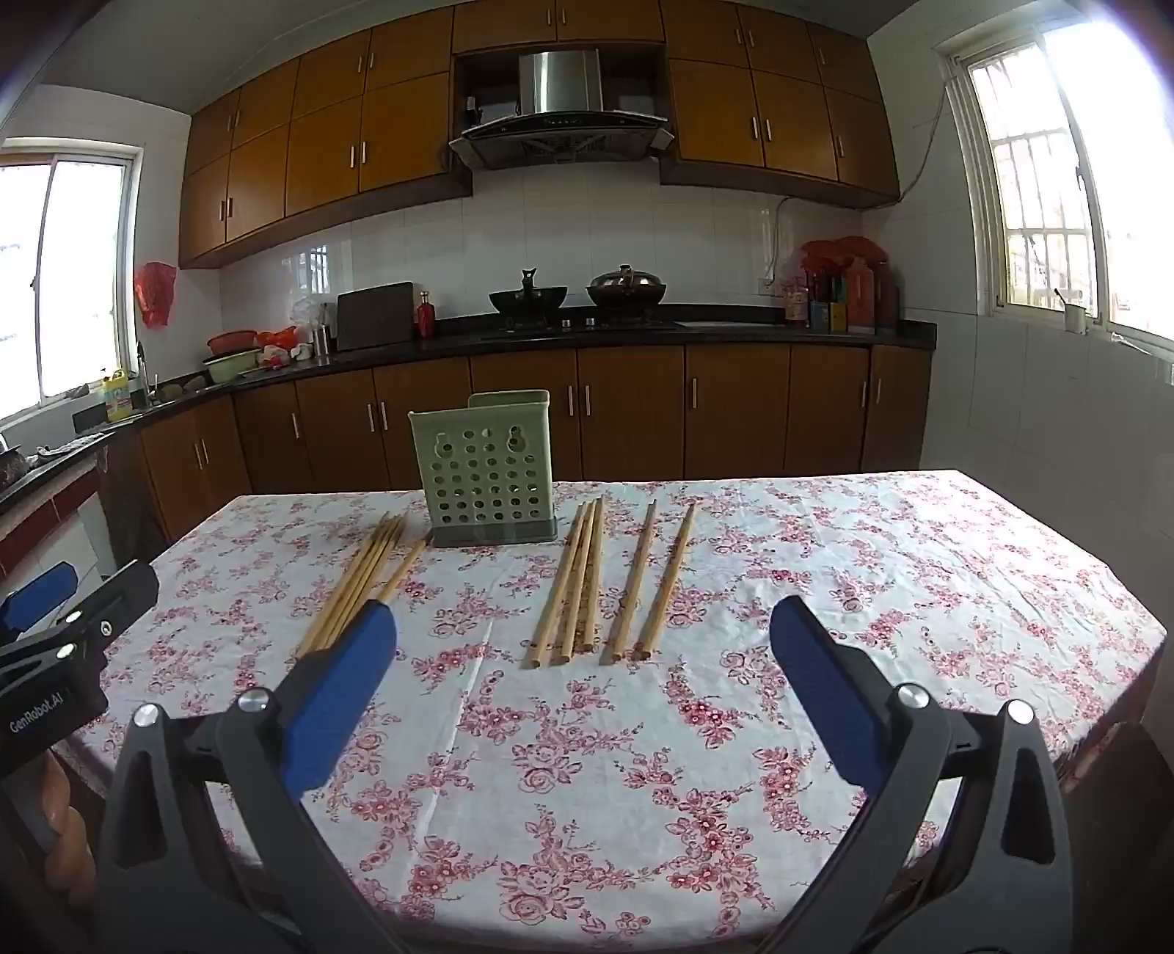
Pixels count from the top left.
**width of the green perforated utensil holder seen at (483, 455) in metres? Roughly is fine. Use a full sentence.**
Measured across, the green perforated utensil holder seen at (483, 455) comes to 0.12 metres.

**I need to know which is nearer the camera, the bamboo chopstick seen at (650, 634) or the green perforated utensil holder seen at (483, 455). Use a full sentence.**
Of the bamboo chopstick seen at (650, 634) and the green perforated utensil holder seen at (483, 455), the lower depth value goes to the bamboo chopstick.

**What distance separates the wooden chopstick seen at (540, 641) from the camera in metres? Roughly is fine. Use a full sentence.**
Relative to the camera, the wooden chopstick seen at (540, 641) sits at a depth of 0.30 metres.

